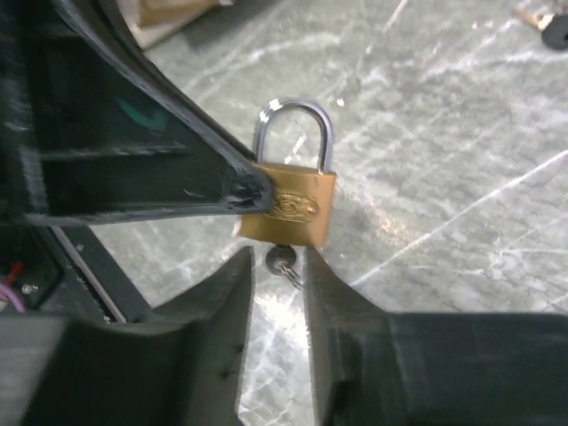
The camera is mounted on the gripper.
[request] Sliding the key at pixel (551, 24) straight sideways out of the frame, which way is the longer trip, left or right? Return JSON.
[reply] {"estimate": "left"}
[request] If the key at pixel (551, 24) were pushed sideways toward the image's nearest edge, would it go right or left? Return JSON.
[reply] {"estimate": "right"}
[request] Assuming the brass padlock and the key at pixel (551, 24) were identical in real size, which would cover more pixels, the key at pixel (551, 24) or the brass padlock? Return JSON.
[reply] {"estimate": "the brass padlock"}
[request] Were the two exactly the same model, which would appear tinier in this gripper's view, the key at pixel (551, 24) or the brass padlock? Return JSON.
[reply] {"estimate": "the key"}
